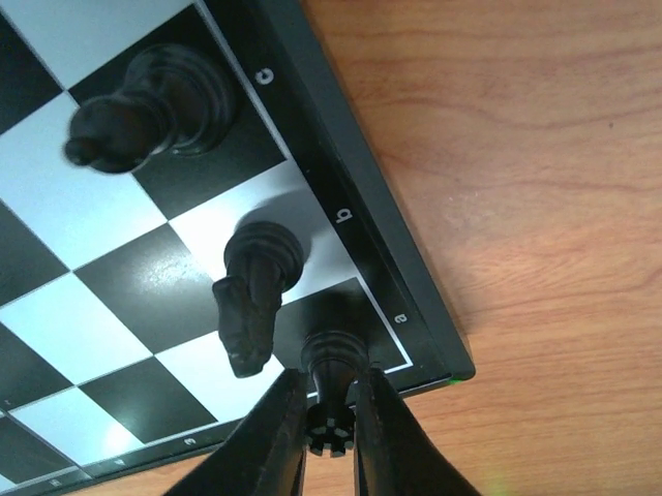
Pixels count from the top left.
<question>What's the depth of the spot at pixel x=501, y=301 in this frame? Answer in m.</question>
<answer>0.117 m, roughly.</answer>
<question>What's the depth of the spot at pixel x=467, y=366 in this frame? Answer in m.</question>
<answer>0.109 m, roughly.</answer>
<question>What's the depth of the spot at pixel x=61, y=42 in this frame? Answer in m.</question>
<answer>0.074 m, roughly.</answer>
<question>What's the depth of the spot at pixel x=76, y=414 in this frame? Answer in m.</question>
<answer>0.130 m, roughly.</answer>
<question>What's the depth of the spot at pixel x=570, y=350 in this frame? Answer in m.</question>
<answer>0.125 m, roughly.</answer>
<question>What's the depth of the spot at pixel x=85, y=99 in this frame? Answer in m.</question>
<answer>0.079 m, roughly.</answer>
